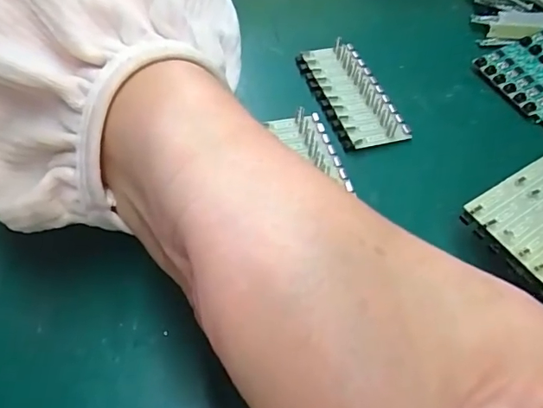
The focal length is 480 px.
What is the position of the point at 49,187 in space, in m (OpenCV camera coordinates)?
(-0.073, -0.006, 0.160)

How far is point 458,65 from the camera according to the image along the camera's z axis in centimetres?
28.8

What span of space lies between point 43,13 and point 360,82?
6.62 inches

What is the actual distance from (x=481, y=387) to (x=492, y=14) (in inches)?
10.94

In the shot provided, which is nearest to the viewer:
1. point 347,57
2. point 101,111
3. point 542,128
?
point 101,111

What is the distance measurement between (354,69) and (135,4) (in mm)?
151

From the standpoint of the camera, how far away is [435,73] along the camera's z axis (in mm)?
284

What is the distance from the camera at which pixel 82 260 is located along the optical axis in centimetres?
20.2

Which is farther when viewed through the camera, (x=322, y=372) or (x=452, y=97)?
(x=452, y=97)

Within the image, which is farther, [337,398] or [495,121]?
[495,121]

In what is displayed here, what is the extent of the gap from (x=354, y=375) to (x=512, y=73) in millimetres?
247

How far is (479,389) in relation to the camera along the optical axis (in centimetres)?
9.8

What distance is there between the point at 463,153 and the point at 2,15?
0.730ft

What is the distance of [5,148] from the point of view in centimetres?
17.2

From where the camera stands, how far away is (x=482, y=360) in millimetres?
97

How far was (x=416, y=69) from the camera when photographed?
0.289 meters

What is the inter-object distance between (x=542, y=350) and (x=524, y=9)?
0.875 feet

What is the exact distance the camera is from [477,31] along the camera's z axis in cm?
30.2

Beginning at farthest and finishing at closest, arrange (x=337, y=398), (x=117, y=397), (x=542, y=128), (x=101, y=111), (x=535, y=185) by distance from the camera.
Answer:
(x=542, y=128) > (x=535, y=185) > (x=117, y=397) > (x=101, y=111) > (x=337, y=398)

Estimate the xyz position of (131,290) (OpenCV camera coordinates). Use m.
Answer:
(-0.056, 0.035, 0.195)

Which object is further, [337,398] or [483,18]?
[483,18]

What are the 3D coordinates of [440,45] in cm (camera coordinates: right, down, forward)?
(10.5, -9.8, 29.9)

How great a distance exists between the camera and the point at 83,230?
0.207 m
